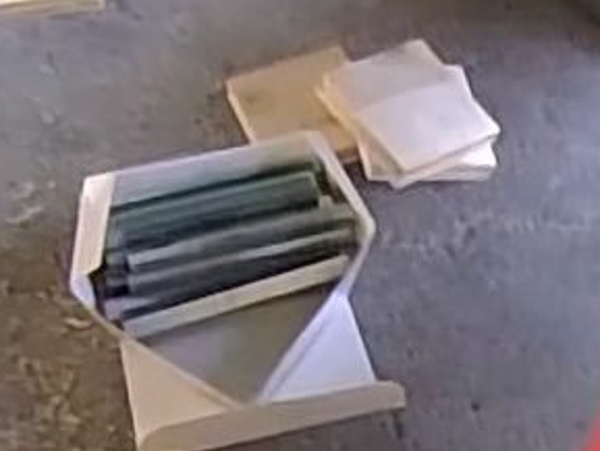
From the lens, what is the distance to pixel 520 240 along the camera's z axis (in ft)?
2.318

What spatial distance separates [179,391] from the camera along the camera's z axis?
24.57 inches

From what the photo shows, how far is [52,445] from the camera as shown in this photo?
64.0cm

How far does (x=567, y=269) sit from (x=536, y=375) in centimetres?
6.8

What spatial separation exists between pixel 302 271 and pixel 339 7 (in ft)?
0.724

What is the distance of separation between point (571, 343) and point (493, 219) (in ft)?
0.274

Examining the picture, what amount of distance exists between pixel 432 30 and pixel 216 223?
211 mm

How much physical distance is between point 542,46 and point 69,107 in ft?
0.908

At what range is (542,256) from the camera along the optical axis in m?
0.700

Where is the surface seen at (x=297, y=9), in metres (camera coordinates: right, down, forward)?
(-0.001, -0.131, 0.801)

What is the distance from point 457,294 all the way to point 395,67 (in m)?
0.126

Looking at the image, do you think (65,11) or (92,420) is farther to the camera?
(65,11)

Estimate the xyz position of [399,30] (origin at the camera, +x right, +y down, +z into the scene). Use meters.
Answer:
(0.059, -0.116, 0.787)

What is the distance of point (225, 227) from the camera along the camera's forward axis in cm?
65.5

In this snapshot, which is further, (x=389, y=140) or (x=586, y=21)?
(x=586, y=21)

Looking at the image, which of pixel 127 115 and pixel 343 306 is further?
pixel 127 115

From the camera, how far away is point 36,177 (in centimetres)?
73.1

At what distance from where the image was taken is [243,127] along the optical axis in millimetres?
745

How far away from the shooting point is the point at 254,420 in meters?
0.572

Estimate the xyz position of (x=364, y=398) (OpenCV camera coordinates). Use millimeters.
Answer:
(28, 76, 582)

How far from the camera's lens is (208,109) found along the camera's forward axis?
0.763m
